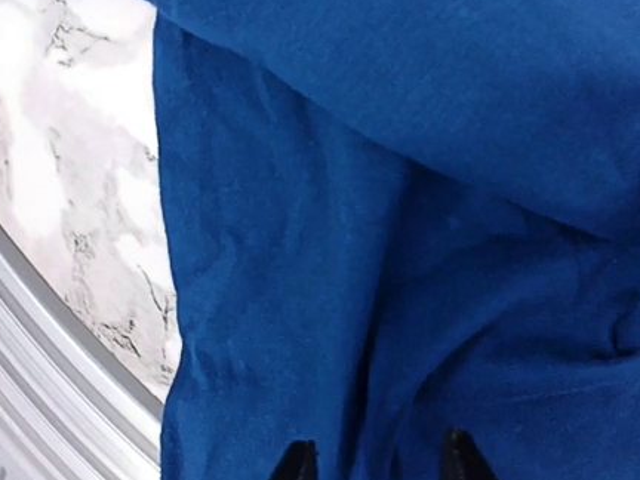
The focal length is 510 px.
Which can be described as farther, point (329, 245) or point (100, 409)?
point (100, 409)

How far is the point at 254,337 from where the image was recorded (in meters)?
0.137

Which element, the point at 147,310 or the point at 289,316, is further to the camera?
the point at 147,310

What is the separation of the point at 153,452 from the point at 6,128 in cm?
13.0

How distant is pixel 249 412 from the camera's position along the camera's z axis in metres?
0.139

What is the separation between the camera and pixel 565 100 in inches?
3.58

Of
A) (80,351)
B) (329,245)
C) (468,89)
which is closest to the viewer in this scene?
(468,89)

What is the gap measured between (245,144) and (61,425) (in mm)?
137

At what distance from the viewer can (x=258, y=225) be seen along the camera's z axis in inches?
5.26

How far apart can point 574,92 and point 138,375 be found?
153mm

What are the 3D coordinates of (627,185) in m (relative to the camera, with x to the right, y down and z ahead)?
(0.065, -0.011, 0.094)

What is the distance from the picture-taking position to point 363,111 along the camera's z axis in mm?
103

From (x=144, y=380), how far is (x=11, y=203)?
0.083 m

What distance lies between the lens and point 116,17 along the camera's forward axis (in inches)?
5.75

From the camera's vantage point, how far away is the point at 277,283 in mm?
132

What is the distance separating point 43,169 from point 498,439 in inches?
6.61

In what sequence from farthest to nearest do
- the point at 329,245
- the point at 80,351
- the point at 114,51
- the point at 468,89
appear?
the point at 80,351 > the point at 114,51 > the point at 329,245 > the point at 468,89

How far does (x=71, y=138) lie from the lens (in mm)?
157

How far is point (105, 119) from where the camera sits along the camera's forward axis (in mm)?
151

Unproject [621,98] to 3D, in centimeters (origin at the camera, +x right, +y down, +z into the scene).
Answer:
(6.1, -2.8, 8.8)

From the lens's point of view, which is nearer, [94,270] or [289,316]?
[289,316]

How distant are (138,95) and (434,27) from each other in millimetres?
95

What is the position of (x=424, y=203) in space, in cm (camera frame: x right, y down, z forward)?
(2.5, -0.9, 11.9)
